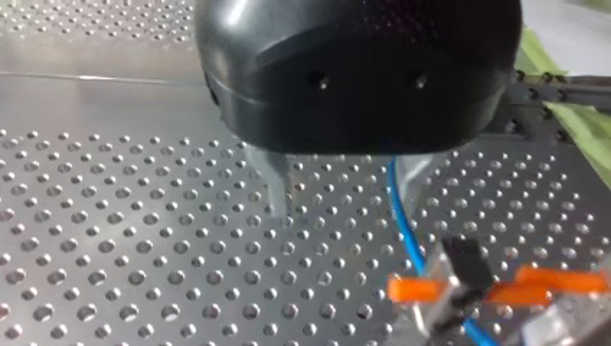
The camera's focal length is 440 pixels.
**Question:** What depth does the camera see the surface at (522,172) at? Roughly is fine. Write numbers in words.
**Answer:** thirteen inches

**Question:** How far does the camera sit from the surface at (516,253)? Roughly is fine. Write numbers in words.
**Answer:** eleven inches

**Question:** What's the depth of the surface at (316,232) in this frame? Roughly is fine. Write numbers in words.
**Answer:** eleven inches

